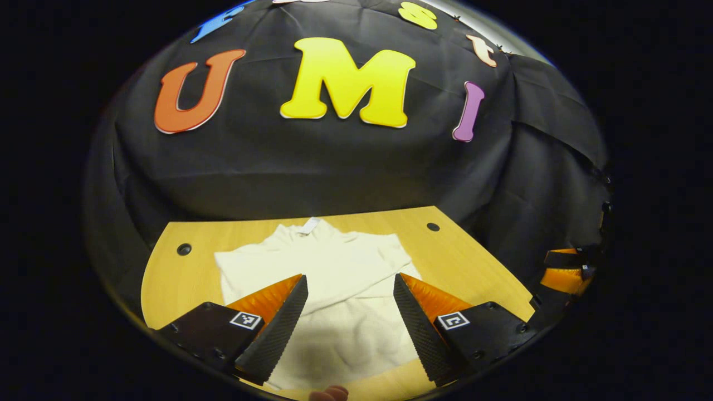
- distance from the surface at (406, 226) to the surface at (410, 193): 14.6 centimetres
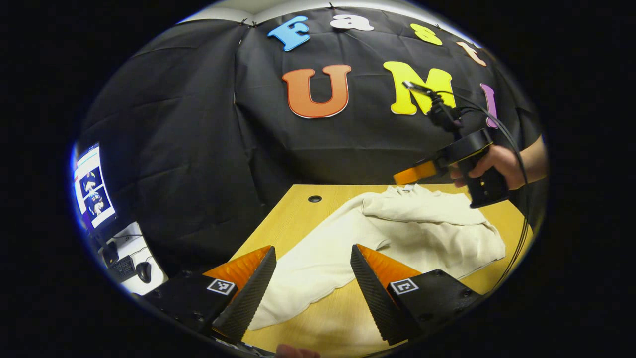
- distance from the surface at (267, 238) to the surface at (371, 221): 28.5 centimetres
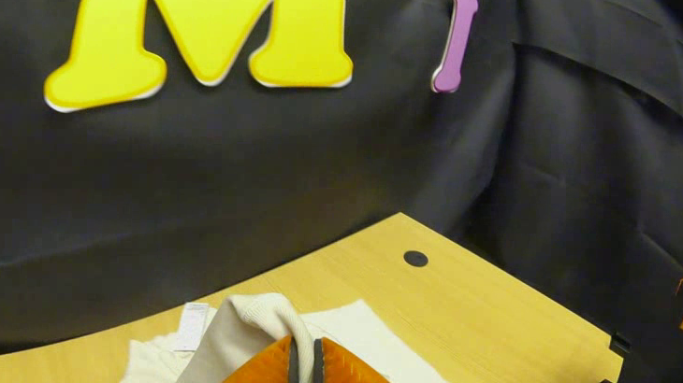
- distance from the surface at (510, 372) to the surface at (414, 229): 41.5 centimetres
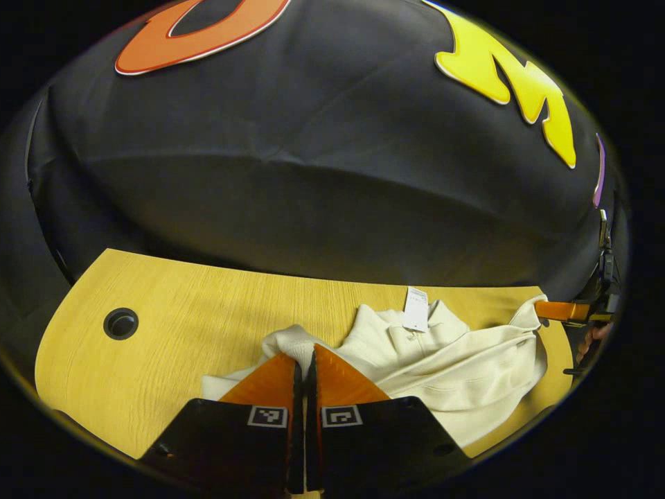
- distance from the surface at (423, 347) to the surface at (424, 154): 24.8 centimetres
